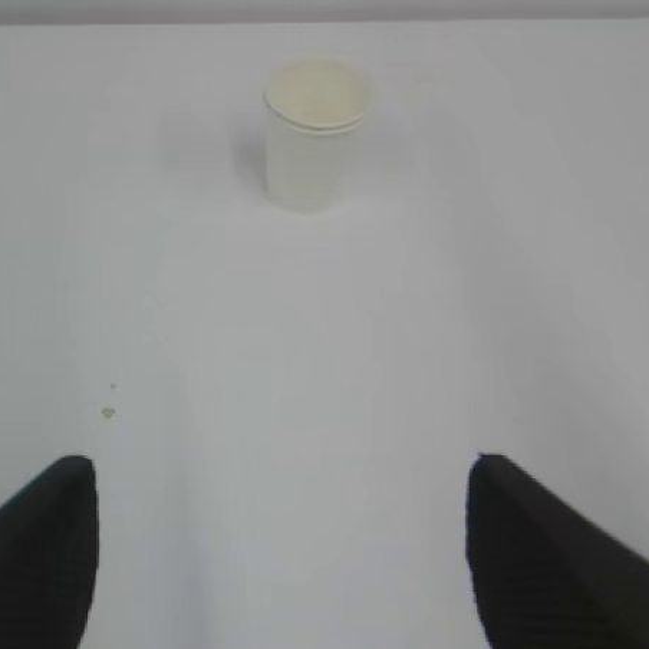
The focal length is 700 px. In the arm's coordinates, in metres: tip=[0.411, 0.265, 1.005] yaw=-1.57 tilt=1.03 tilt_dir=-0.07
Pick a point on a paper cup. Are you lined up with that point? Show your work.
Paper cup: pixel (318, 99)
Going straight down, the gripper lands: below the picture
Gap right in the picture ≈ 0.044 m
Gap up in the picture ≈ 0.353 m
Picture right, in the arm's axes = (cos(yaw), sin(yaw)) = (cos(-1.57), sin(-1.57)) = (0.001, -1.000)
Picture up, in the arm's axes = (-sin(yaw), cos(yaw)) = (1.000, 0.001)
Move = gap right · picture right + gap up · picture up = 0.044 · (0.001, -1.000) + 0.353 · (1.000, 0.001) = (0.353, -0.044) m
Target = tip + move = (0.411, 0.265) + (0.353, -0.044) = (0.764, 0.221) m
Distance to move = √(0.353² + (-0.044)²) = 0.356 m
Lined up (within 0.02 m)? 0.356 ≥ 0.02, so no
